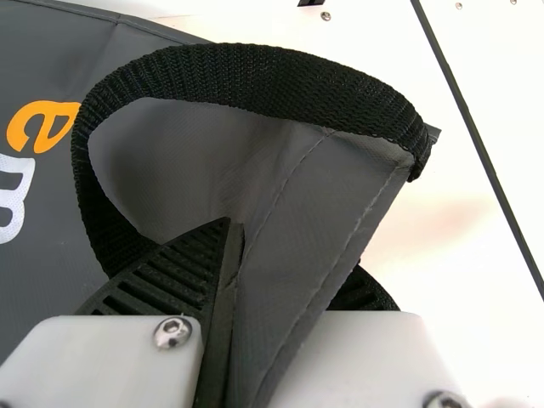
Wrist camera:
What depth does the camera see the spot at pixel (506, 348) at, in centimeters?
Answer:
41.3 centimeters
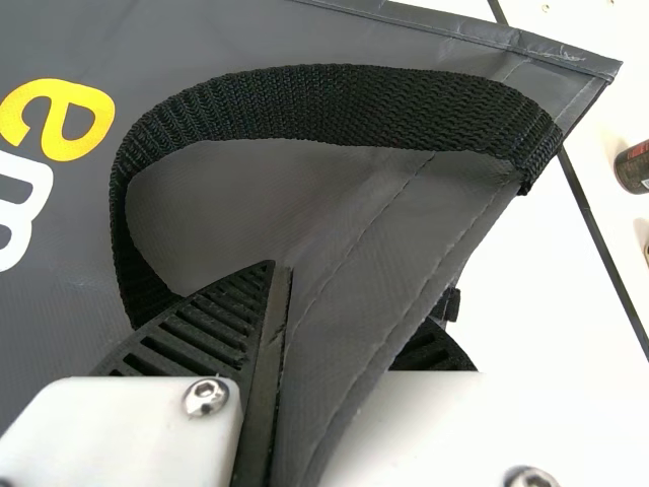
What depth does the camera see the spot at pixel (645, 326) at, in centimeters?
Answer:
45.5 centimeters
